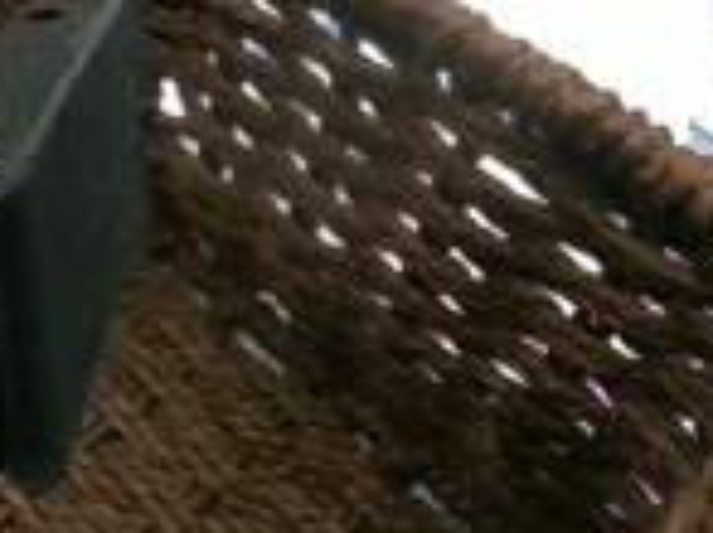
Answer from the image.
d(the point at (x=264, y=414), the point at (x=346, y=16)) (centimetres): 10.4
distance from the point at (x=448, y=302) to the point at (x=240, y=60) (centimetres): 5.9
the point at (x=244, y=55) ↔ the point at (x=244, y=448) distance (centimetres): 8.7
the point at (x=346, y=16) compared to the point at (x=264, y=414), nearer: point at (x=346, y=16)
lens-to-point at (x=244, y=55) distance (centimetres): 19.0
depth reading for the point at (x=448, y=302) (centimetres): 18.4
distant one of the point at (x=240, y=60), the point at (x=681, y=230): point at (x=240, y=60)
